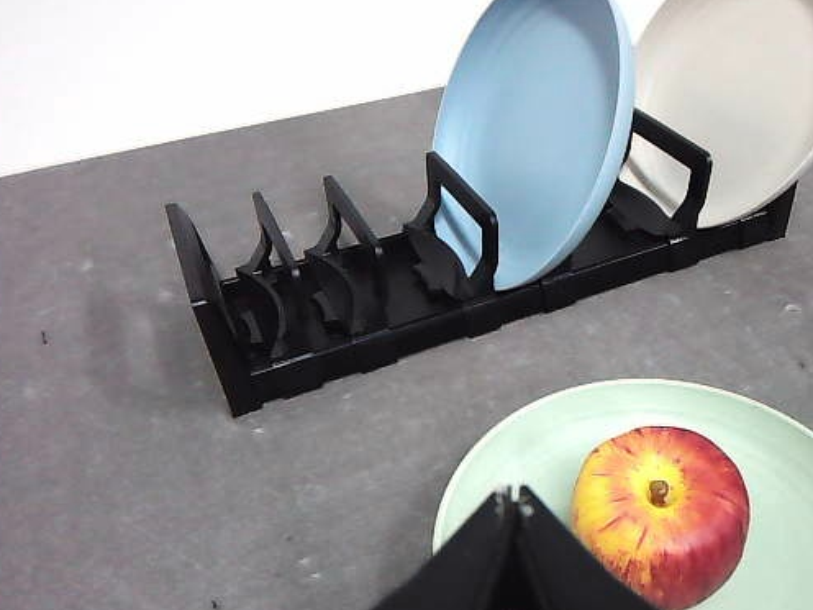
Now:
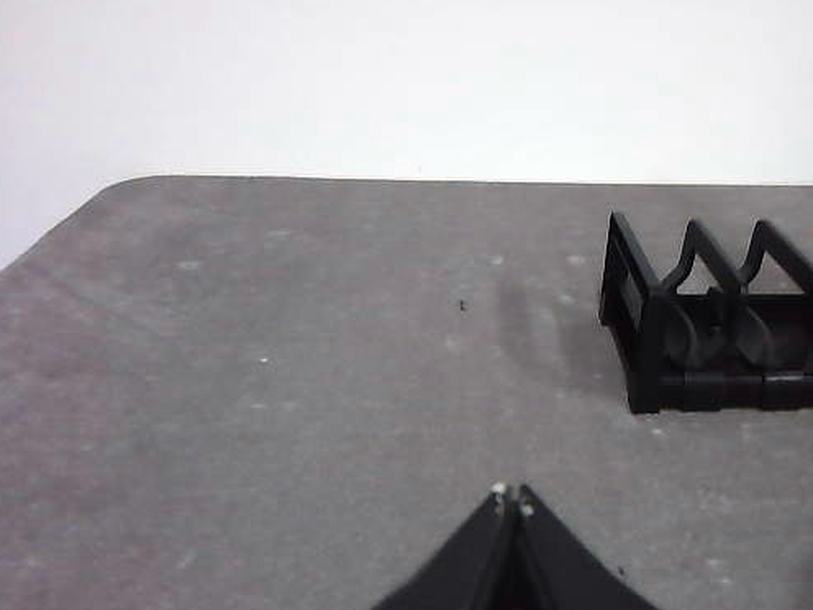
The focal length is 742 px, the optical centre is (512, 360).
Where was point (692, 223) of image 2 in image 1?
[258, 194]
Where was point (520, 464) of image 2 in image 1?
[110, 518]
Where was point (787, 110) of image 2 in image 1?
[377, 19]
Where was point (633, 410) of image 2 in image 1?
[234, 414]
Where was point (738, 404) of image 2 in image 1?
[339, 374]
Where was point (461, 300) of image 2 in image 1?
[42, 331]
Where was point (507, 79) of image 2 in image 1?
[52, 44]
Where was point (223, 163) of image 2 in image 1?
out of view
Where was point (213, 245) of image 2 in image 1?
out of view
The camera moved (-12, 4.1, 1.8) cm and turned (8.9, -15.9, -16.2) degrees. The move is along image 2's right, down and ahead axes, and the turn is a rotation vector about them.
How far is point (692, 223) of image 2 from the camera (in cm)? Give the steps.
Same point in image 1: (258, 194)
Lens distortion: small
Corrected for the turn = (258, 194) rotated by (-8.9, 15.9, 16.2) degrees = (511, 284)
Shift in x = 511 - 692 = -181 px
Pixels from centre = 511 - 512 = -1 px
Depth = (focal length × move right - pixels from centre × move ahead) / shift = (742 × (-12) - (-1) × 1.8) / (-181) = (-8904 - (-1.8)) / (-181) = -8902.2 / (-181) = 49.2 cm
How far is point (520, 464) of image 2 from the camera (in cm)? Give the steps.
Same point in image 1: (110, 518)
Lens distortion: small
Corrected for the turn = (110, 518) rotated by (-8.9, 15.9, 16.2) degrees = (296, 534)
Shift in x = 296 - 520 = -224 px
Pixels from centre = 296 - 512 = -216 px
Depth = (focal length × move right - pixels from centre × move ahead) / shift = (742 × (-12) - (-216) × 1.8) / (-224) = (-8904 - (-388.8)) / (-224) = -8515.2 / (-224) = 38.0 cm
